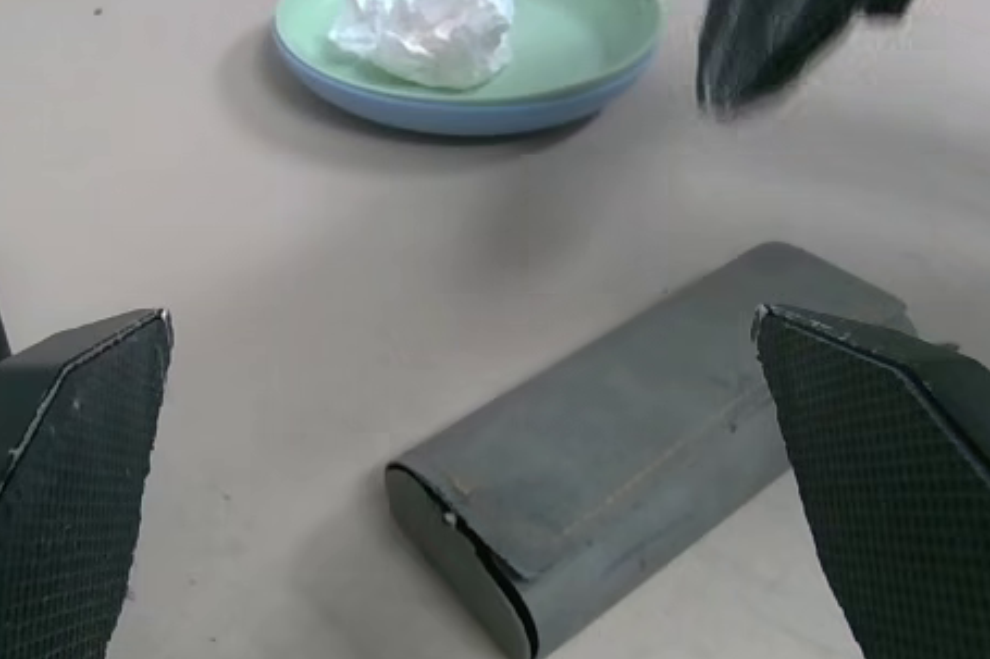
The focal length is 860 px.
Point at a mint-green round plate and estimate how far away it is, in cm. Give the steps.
Position in the image: (586, 29)
Endpoints: (275, 19), (660, 19)
Size in pixels = 660 − 275 = 385 px
Actual size ≈ 18.5 cm
Depth = focal length × actual size / size in pixels = 860 × 18.5 / 385 = 41.3 cm
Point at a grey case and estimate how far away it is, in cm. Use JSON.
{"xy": [547, 503], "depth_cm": 20.1}
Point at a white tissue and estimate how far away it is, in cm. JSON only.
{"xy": [444, 35], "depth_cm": 40.1}
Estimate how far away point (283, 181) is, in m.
0.358
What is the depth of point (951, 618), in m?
0.067
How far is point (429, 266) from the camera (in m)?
0.312
